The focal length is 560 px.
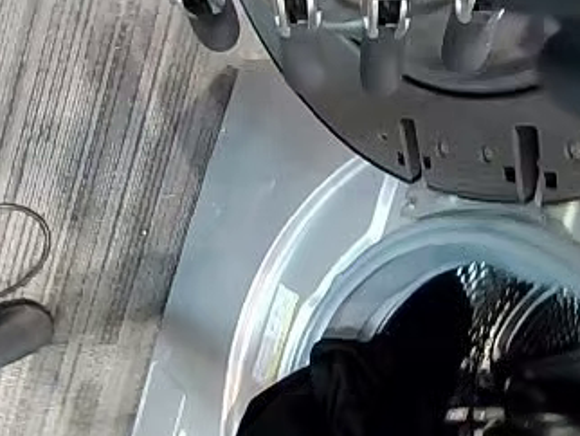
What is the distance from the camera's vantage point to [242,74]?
652 mm

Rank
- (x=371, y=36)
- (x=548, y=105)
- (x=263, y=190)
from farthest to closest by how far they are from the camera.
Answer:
(x=263, y=190) > (x=548, y=105) > (x=371, y=36)

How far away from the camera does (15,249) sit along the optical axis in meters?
0.602

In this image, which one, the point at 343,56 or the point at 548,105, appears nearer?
the point at 548,105

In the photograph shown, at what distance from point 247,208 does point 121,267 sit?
0.179 m

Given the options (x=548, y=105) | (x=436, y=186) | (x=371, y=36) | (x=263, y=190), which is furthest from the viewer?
(x=263, y=190)

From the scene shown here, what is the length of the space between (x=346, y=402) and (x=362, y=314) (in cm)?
7.8

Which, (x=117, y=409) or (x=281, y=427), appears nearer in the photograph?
(x=281, y=427)

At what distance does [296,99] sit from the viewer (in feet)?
1.814

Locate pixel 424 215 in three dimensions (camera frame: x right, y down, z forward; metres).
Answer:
(0.102, -0.002, 0.418)

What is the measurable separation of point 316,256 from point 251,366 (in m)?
0.119

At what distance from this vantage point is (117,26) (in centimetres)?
58.7

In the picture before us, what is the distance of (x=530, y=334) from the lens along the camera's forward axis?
740 millimetres

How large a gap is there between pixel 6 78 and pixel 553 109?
1.600 feet

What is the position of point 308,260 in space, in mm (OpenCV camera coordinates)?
(18, 38, 500)

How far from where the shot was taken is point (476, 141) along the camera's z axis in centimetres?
33.2

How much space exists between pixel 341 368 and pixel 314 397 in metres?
0.030

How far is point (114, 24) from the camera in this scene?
58.6 cm

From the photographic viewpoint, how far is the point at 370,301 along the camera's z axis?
46.8 cm

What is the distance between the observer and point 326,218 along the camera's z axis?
48.9 cm

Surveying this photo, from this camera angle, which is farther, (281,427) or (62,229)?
(62,229)

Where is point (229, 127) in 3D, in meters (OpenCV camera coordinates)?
(-0.066, -0.102, 0.645)

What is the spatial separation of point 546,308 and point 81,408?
1.929 ft
